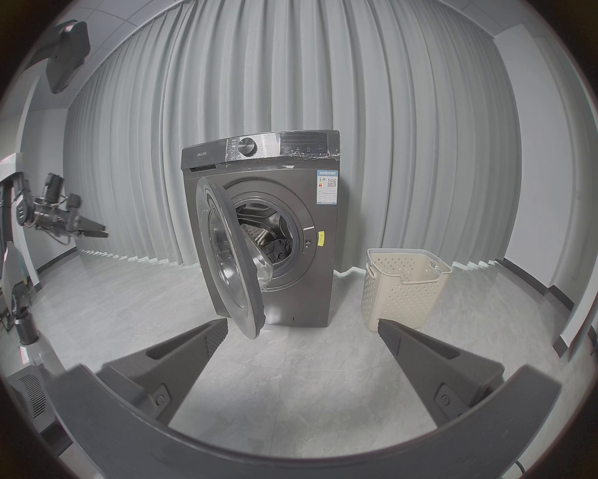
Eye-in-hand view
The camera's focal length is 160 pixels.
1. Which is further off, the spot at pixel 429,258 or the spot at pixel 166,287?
The spot at pixel 166,287 sits farther back.
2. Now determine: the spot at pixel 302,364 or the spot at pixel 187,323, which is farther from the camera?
The spot at pixel 187,323 lies farther out.
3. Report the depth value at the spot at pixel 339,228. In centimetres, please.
That's 109.9 centimetres.
